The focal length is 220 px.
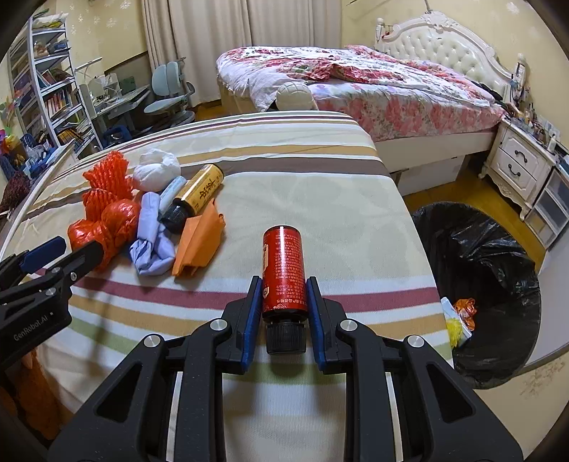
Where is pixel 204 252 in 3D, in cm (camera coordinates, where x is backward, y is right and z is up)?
(-14.0, -5.3, -1.4)

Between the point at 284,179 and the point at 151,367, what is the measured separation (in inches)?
7.11

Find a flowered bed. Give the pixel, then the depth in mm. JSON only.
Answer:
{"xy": [355, 80], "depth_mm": 556}

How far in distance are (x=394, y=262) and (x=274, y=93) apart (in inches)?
22.11

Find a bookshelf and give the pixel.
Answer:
(44, 80)

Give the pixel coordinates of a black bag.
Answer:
[500,269]

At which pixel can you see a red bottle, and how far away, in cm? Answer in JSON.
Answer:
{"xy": [283, 269], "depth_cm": 11.2}

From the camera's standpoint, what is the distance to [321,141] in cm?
25.1

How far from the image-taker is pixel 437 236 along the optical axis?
0.290 metres

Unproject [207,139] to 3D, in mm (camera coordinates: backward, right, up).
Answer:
(-280, -109, 129)

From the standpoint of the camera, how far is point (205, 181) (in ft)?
0.587

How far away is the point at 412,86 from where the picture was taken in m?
0.611

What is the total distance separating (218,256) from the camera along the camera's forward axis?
0.149m

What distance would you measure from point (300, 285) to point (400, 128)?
814mm

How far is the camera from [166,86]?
1.737m

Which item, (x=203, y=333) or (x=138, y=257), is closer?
(x=203, y=333)

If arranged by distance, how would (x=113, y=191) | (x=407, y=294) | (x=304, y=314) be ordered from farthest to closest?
(x=113, y=191) > (x=407, y=294) > (x=304, y=314)

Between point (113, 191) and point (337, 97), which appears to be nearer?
point (113, 191)

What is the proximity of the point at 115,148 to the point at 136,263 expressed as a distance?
39.1 cm

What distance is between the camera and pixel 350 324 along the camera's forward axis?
77 millimetres

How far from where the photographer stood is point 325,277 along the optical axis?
13.5 centimetres

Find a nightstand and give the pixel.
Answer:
[521, 163]

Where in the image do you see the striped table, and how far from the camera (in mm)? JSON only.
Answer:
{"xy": [320, 198], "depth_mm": 183}
